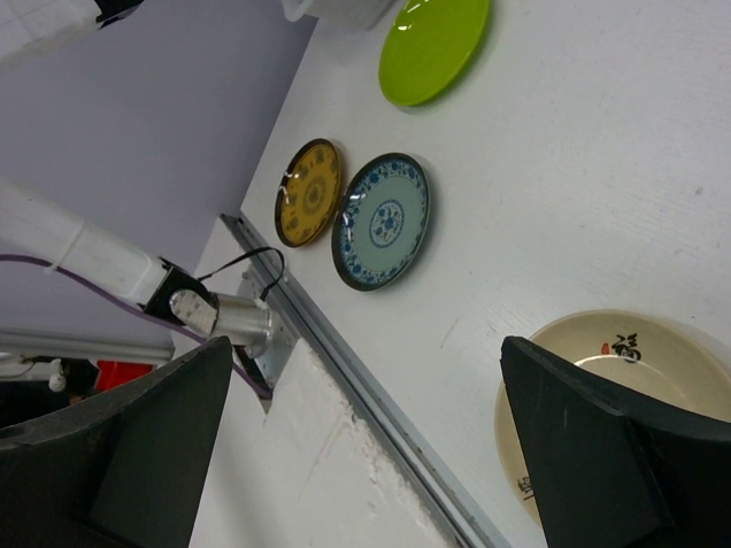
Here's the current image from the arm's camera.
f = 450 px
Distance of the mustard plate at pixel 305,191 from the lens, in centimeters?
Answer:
About 62.5 cm.
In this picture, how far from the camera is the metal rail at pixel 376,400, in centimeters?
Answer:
About 44.3 cm.
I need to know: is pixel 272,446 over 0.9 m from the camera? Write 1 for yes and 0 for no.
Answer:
0
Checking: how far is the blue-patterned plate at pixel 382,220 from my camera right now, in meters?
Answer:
About 0.486 m.
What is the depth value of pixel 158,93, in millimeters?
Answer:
About 687 mm.
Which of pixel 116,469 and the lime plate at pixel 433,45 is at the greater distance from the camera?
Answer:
The lime plate at pixel 433,45.
